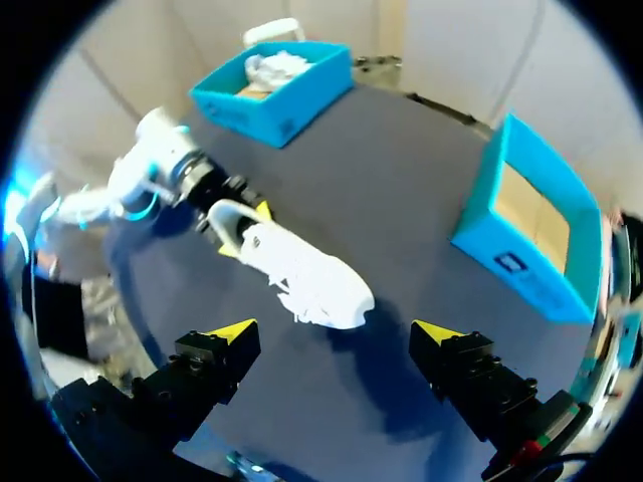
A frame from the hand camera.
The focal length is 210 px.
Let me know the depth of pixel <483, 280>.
about 32.4 centimetres

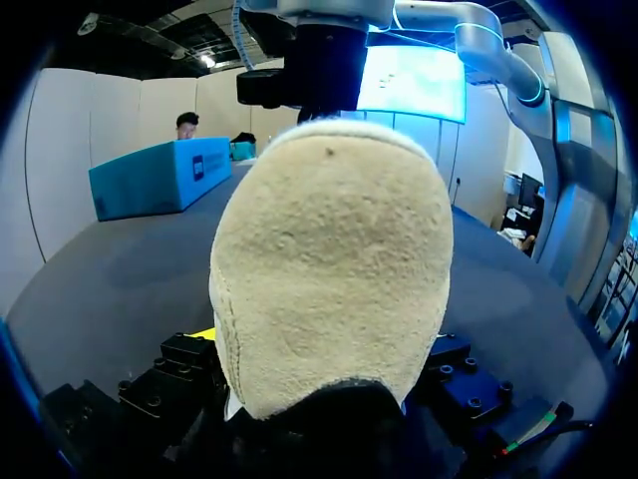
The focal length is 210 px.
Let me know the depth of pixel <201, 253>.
about 22.3 centimetres

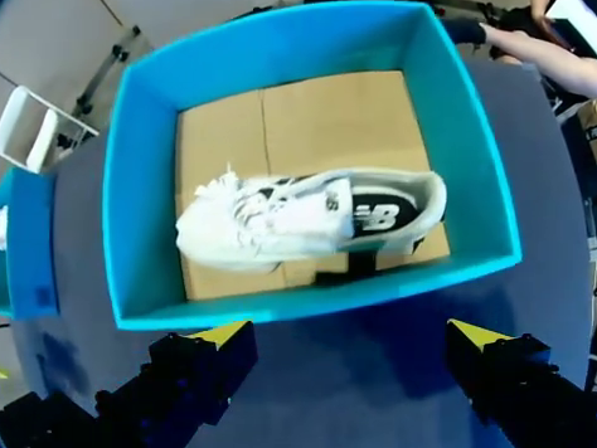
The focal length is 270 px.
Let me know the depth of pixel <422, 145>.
about 31.6 centimetres

